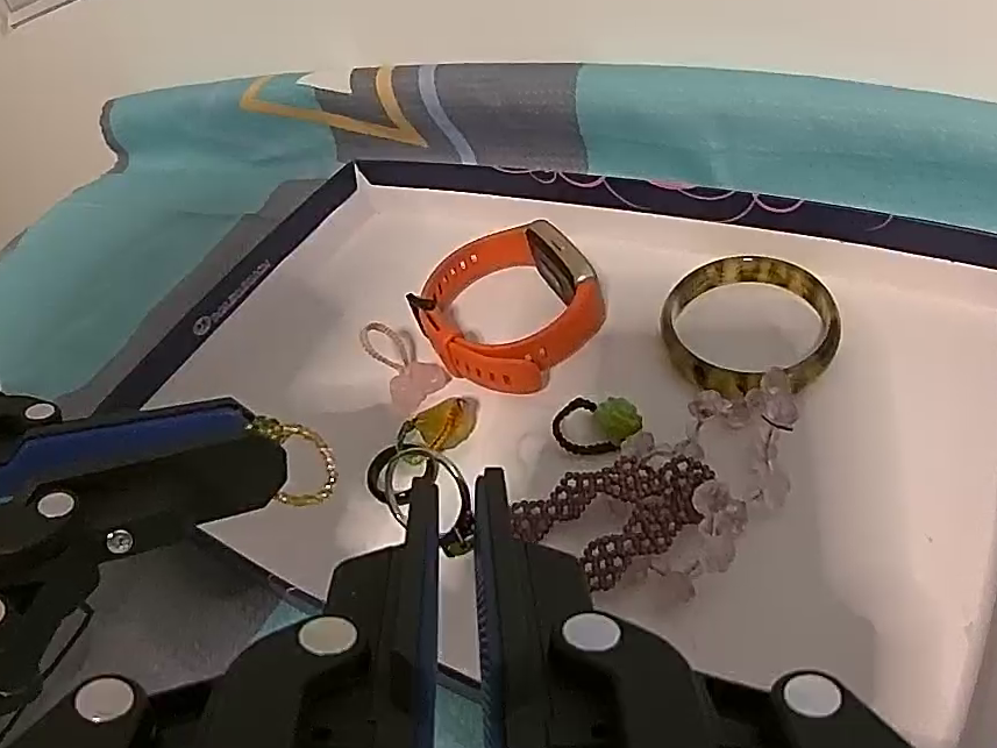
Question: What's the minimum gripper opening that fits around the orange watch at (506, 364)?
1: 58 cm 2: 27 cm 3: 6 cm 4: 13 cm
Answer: 3

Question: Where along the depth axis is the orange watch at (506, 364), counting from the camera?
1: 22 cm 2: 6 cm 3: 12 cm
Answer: 1

